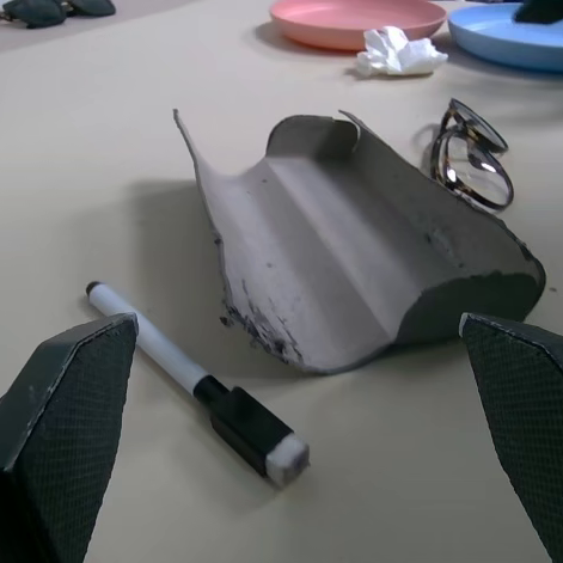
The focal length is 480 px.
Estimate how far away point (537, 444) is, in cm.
7.5
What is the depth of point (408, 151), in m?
0.294
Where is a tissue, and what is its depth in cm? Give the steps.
Position in the image: (390, 54)
Opposite edges: (362, 51), (435, 50)
Span in the image = sqrt((435 - 362)^2 + (51 - 50)^2) = 73 px
Real span ≈ 6.1 cm
Distance from the camera = focal length * real span / span in the image = 480 * 6.1 / 73 = 40.1 cm
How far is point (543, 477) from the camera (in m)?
0.074
